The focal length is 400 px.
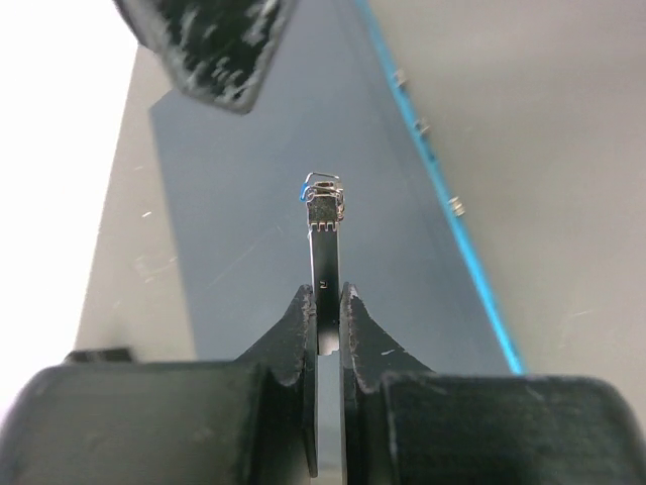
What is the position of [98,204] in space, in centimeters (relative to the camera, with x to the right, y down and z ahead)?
(-36.6, -6.1, 62.3)

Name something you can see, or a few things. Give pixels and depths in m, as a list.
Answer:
- plug (323,216): 0.109 m

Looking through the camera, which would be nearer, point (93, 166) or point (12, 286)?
point (12, 286)

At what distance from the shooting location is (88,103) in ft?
1.952

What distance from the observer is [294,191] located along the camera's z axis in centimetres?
36.5

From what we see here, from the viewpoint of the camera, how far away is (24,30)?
0.520 meters

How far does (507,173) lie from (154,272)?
17.25 inches

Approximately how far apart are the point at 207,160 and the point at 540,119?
32.4 centimetres

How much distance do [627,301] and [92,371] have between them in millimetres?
321

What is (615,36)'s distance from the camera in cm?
28.4

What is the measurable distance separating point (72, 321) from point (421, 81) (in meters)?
0.618

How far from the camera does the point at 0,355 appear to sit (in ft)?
1.823

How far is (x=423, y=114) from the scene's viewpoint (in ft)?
1.163

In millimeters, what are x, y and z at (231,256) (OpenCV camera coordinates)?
(-97, 13, 395)

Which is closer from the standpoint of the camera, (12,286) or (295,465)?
(295,465)

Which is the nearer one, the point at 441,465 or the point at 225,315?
the point at 441,465

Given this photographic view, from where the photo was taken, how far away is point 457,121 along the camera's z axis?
33.8 cm

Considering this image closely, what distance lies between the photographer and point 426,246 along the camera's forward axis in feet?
0.971
